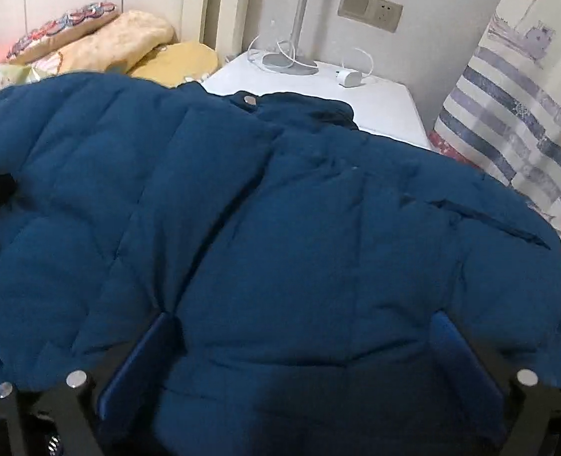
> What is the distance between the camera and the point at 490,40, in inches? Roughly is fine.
In camera coordinates, the point at 490,40 has a depth of 18 inches.
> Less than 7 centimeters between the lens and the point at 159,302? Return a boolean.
False
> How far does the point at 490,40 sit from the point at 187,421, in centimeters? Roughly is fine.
The straight-line distance between the point at 187,421 and the point at 490,40 is 77 centimeters.
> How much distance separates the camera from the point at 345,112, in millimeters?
The range from the camera to the point at 345,112 is 261 millimeters.
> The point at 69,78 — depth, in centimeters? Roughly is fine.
Measured from the camera, the point at 69,78 is 16 centimeters away.
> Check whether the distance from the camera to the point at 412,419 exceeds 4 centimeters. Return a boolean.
True
